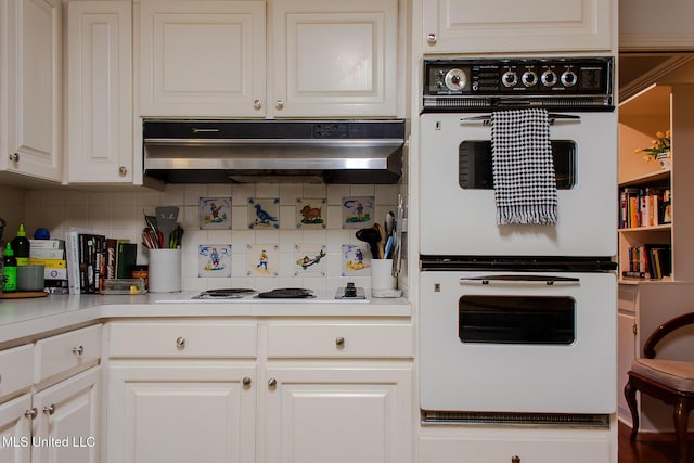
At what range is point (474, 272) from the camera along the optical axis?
1.57 meters

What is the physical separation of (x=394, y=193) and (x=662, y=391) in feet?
5.47

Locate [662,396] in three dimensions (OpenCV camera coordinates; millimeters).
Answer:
(1567, 820, 2309)

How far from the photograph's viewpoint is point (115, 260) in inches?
79.9

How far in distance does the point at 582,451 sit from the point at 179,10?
7.17ft

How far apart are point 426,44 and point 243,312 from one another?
3.69 ft

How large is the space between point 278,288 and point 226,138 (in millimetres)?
693

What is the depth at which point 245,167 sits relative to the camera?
1.82 metres

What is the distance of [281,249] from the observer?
7.02ft

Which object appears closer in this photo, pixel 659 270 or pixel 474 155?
pixel 474 155

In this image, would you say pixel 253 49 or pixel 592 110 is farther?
pixel 253 49

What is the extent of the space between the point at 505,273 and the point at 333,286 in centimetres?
83

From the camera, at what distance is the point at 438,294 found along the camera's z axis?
5.14ft

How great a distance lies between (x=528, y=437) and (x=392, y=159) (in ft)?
3.63

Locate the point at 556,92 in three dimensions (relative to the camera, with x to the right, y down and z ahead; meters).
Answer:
(0.71, -0.47, 1.57)

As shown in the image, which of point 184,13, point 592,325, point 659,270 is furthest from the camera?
point 659,270

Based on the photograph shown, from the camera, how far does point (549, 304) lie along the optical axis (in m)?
1.56

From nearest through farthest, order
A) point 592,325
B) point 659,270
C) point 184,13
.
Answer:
point 592,325 → point 184,13 → point 659,270

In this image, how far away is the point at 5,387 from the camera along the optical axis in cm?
117

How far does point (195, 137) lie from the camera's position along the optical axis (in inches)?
72.9

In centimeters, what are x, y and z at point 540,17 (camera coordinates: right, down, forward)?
(67, -73, 160)

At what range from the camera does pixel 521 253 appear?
157 centimetres

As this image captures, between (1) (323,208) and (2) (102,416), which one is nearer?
(2) (102,416)
